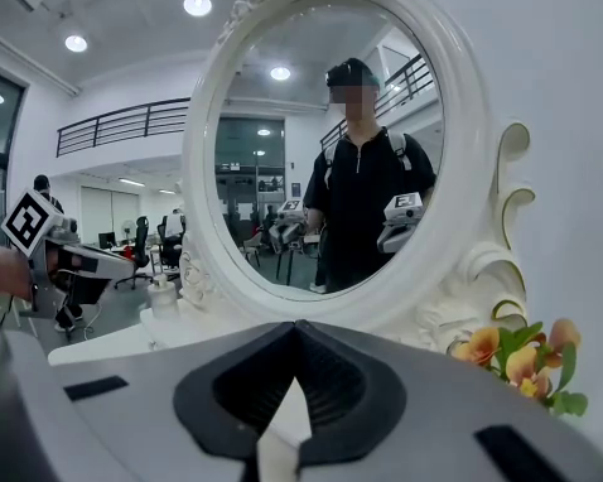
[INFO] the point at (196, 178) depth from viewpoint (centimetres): 38.3
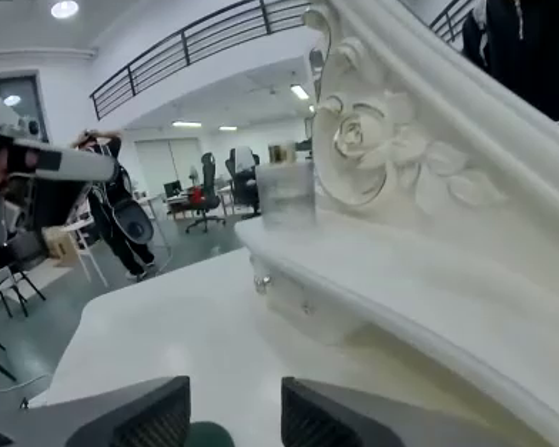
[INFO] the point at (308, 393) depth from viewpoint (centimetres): 7.8
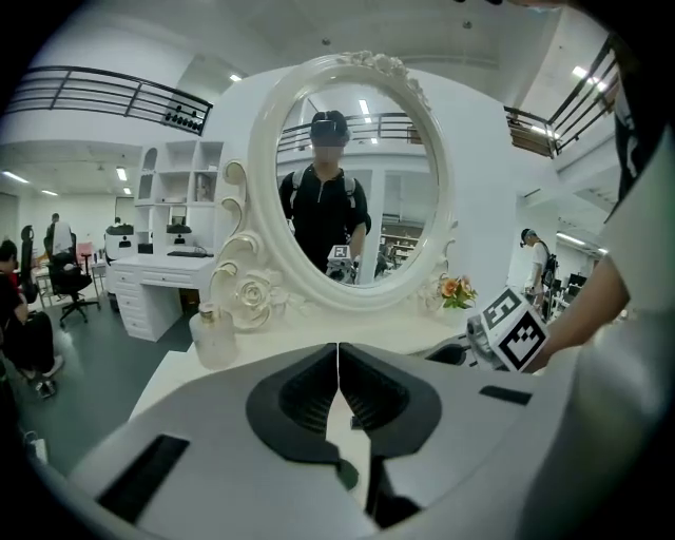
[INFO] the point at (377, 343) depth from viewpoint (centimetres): 32.3
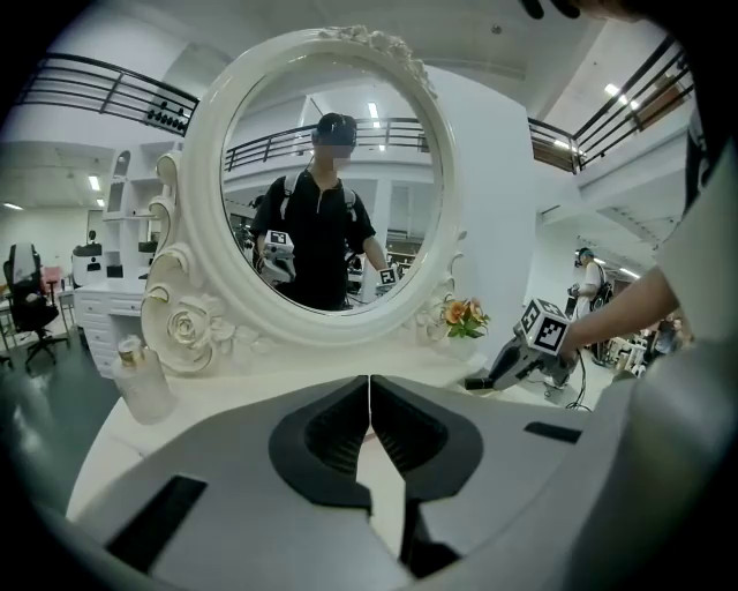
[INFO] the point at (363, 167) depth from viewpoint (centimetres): 255.8
